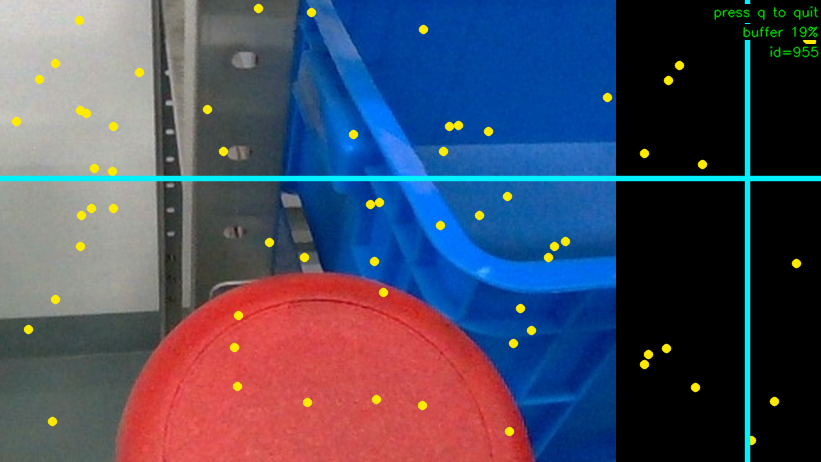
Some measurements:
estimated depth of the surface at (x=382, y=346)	6 cm.
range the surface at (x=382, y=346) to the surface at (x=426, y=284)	21 cm.
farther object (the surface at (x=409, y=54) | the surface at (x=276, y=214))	The surface at (x=409, y=54).
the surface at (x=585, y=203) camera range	58 cm.
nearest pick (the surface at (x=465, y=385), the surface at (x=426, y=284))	The surface at (x=465, y=385).
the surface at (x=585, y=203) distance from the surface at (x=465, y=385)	56 cm.
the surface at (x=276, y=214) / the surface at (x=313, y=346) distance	32 cm.
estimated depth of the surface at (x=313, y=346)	6 cm.
